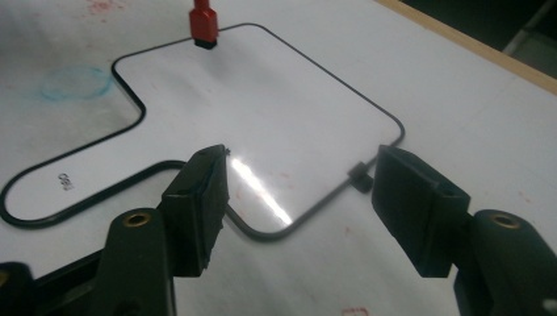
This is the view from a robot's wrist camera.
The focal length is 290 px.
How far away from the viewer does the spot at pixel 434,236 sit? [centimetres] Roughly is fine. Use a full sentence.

Measured from the camera, the spot at pixel 434,236 is 8 centimetres away.

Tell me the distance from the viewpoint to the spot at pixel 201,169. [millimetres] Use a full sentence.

The distance from the camera to the spot at pixel 201,169 is 85 millimetres.

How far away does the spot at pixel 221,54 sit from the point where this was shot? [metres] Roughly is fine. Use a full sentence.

The spot at pixel 221,54 is at a depth of 0.26 metres.

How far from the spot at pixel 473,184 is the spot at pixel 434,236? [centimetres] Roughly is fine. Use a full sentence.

The vector from the spot at pixel 434,236 to the spot at pixel 473,184 has a length of 17 centimetres.

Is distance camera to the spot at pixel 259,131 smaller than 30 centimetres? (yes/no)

Yes.

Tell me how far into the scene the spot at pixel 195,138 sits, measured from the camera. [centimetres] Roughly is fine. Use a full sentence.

The range from the camera to the spot at pixel 195,138 is 19 centimetres.

